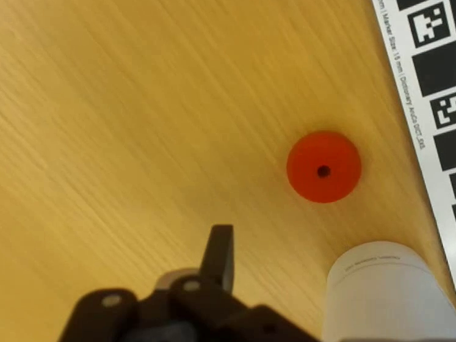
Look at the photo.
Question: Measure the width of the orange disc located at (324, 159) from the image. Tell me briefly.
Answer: The width across the orange disc located at (324, 159) works out to 37 mm.

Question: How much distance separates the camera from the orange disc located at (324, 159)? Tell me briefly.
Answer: The depth of the orange disc located at (324, 159) is 222 mm.

